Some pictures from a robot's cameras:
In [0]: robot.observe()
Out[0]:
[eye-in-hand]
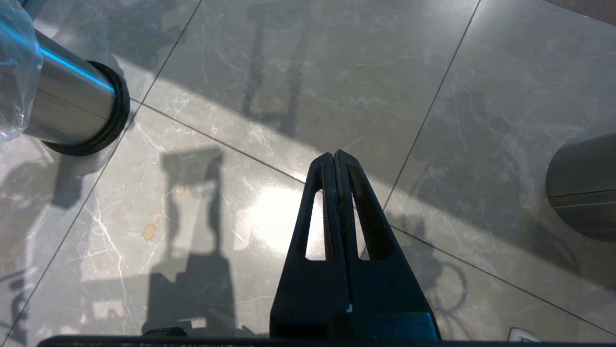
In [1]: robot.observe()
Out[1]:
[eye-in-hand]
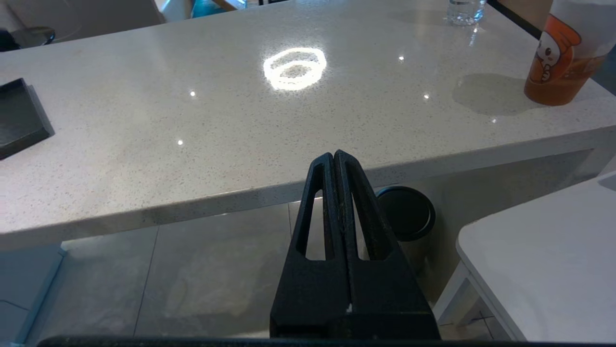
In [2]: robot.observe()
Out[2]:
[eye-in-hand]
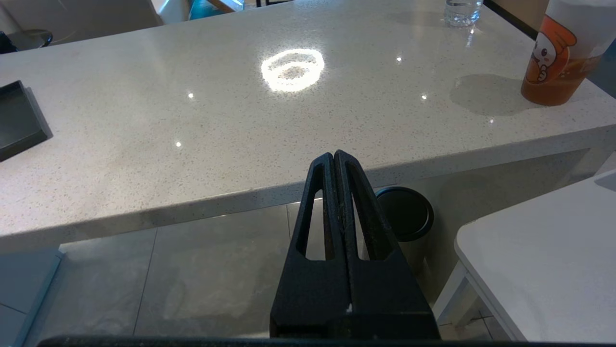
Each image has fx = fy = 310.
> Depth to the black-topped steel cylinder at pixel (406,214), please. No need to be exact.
92 cm.
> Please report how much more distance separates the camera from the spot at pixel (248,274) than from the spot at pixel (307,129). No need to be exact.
71 cm.
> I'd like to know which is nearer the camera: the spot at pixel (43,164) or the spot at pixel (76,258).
The spot at pixel (43,164).
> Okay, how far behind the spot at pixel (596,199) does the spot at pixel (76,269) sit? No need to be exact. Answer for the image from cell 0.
13 cm.
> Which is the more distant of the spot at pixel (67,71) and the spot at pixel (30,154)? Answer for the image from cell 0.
The spot at pixel (30,154).
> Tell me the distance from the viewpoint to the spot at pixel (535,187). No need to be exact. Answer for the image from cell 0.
61 cm.
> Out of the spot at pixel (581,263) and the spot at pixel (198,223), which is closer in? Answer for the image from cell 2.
The spot at pixel (581,263).
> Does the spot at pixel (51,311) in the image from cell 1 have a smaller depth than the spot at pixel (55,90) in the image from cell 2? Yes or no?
No.
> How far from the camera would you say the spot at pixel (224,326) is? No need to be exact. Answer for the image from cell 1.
104 cm.
